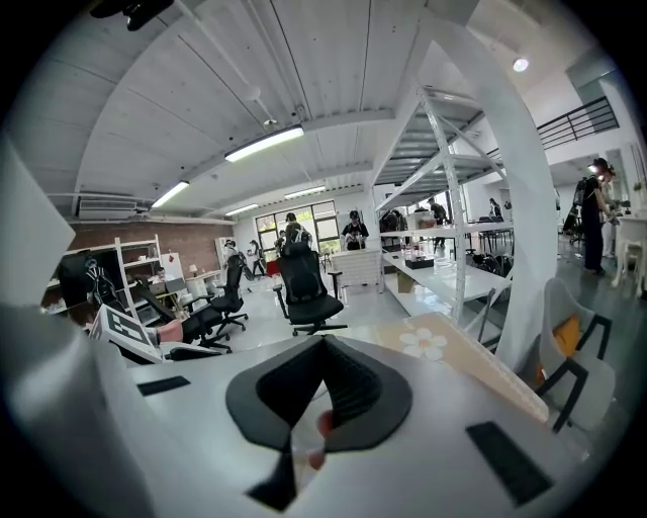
From the lens, the tablecloth at (x=445, y=355) is about 0.38 meters away.
Along the depth axis, the spot at pixel (x=273, y=224) lies beyond the spot at pixel (x=433, y=179) by 3.47 meters.
From the viewpoint of this photo, the spot at pixel (x=341, y=168) is 3.59 meters away.
